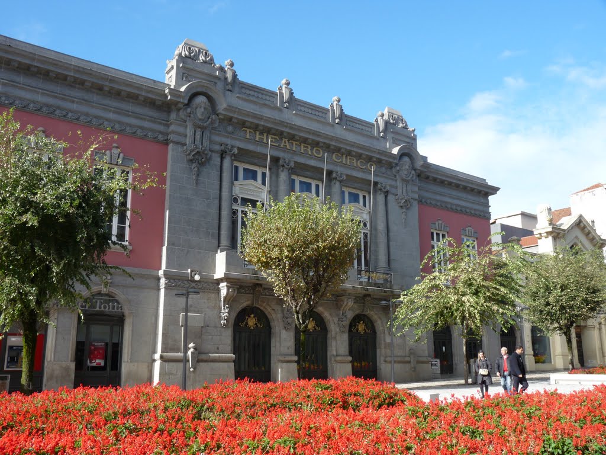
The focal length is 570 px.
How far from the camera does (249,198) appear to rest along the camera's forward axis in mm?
25969

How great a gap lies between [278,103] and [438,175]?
11140 mm

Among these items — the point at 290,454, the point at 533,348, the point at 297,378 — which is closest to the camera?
the point at 290,454

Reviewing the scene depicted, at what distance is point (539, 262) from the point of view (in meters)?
30.8

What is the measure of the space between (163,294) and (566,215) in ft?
141

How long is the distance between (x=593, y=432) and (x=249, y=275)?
1727cm

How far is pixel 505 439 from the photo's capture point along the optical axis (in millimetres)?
7398

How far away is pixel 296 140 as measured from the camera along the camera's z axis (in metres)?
27.5

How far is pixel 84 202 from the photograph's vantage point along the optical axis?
14.0 m

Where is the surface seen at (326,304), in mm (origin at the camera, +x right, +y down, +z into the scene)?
(1091, 3576, 26641)

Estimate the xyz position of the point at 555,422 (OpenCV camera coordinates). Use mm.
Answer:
(3586, 2756, 8094)

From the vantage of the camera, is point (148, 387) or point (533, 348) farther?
point (533, 348)

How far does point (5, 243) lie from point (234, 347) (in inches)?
498

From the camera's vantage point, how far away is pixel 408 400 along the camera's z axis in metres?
13.2

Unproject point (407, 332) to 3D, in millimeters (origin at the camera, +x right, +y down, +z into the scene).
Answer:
(5331, 5361, 29141)

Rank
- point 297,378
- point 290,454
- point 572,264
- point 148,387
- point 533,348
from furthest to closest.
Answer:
point 533,348
point 572,264
point 297,378
point 148,387
point 290,454

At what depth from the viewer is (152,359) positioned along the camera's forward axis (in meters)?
22.2

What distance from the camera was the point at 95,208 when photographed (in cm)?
1416

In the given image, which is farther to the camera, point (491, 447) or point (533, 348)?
point (533, 348)

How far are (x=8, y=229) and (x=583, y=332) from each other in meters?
41.0

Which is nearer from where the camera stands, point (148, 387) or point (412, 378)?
point (148, 387)

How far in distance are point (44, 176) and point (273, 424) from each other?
28.9ft

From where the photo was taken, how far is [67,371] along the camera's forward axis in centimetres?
2020
